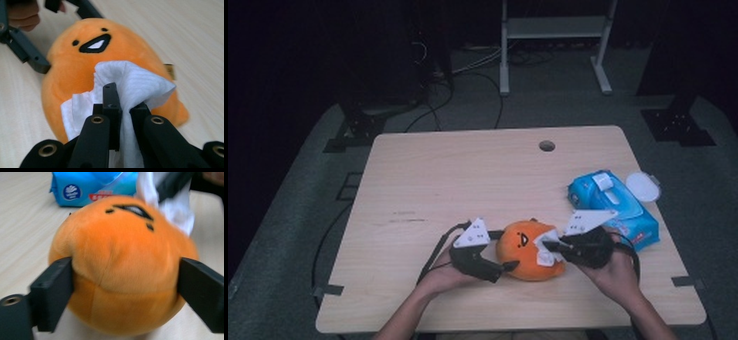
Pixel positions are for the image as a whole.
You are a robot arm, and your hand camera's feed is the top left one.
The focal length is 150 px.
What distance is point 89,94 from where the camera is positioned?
10.9 cm

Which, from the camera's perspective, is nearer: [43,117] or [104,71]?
[104,71]

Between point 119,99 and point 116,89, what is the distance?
0.040ft

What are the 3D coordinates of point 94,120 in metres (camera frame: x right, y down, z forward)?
(-0.008, 0.017, 0.069)

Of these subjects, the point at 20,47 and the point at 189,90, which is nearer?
the point at 20,47

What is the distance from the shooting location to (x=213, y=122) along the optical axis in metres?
0.21

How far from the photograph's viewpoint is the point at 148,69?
0.370 ft

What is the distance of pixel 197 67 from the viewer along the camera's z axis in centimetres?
25.4

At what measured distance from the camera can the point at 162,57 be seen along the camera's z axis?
25.8 cm

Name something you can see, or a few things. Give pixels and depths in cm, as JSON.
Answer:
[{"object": "white tissue", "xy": [129, 91], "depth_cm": 8.8}]

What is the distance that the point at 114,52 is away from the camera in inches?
4.19

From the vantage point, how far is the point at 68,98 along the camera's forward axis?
0.360ft

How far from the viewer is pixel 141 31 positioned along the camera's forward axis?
0.946ft

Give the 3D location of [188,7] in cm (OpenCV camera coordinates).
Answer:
(16.9, -17.0, 34.5)

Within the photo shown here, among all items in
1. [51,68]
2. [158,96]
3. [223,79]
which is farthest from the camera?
[223,79]

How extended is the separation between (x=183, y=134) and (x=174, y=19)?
23.6 centimetres

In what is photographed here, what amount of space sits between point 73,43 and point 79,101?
0.05 meters

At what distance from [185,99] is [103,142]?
19.6 centimetres
